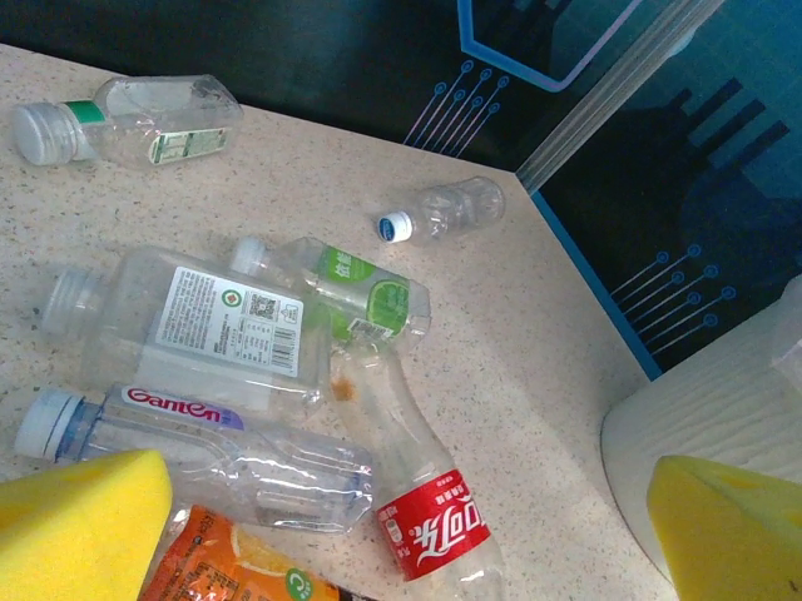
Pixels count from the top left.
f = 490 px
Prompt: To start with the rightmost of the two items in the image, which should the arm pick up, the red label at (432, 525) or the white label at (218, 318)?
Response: the red label

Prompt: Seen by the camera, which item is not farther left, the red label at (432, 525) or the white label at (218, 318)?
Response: the red label

